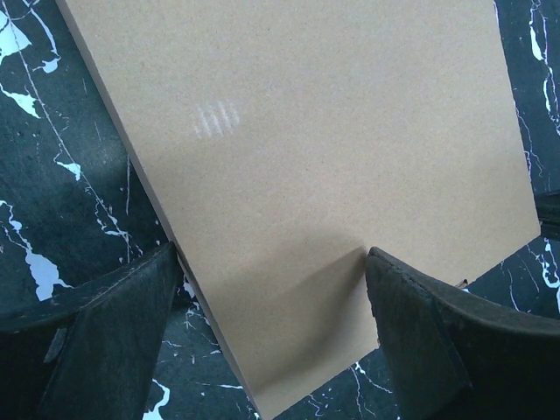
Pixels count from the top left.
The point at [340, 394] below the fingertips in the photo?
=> Yes.
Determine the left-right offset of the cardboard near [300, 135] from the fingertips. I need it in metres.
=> Looks like 0.012 metres right.
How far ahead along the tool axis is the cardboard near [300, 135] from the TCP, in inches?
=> Looks like 1.1 inches.
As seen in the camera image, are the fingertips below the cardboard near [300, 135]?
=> Yes.
